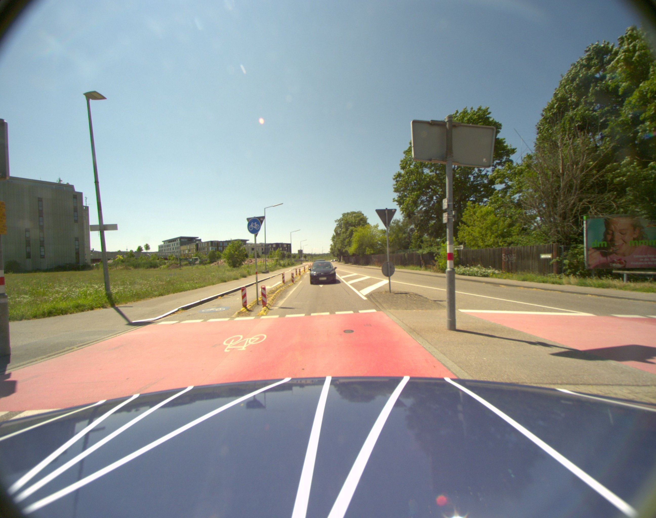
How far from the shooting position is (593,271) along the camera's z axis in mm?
11627

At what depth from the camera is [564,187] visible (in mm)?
12675

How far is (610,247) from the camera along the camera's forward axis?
11397 mm

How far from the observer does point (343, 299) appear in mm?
9079

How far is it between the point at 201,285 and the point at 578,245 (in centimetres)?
2291

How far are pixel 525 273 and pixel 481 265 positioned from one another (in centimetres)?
346

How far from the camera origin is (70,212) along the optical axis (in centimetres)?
6736

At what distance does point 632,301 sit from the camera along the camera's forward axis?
7.66 m

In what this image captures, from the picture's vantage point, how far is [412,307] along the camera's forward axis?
22.9 ft

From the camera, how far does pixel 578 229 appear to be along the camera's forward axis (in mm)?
13532

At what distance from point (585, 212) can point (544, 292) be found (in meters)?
6.67

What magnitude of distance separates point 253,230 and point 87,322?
5585 millimetres

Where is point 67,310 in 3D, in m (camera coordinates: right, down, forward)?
(-8.65, 1.61, 7.62)

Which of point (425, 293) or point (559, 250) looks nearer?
point (425, 293)

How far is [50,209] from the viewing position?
6449cm

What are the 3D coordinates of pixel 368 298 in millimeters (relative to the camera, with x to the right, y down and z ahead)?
(1421, 1348, 8357)

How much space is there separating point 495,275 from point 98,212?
21216 mm

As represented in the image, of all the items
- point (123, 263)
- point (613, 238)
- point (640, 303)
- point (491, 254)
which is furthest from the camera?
point (123, 263)

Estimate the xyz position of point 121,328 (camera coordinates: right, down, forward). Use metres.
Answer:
(-5.77, 1.85, 6.41)

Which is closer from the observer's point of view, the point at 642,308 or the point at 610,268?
the point at 642,308

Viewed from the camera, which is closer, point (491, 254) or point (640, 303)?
point (640, 303)

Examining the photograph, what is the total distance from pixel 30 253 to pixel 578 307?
103766 mm

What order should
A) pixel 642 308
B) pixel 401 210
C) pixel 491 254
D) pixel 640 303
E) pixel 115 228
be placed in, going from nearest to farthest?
pixel 642 308 < pixel 640 303 < pixel 115 228 < pixel 491 254 < pixel 401 210
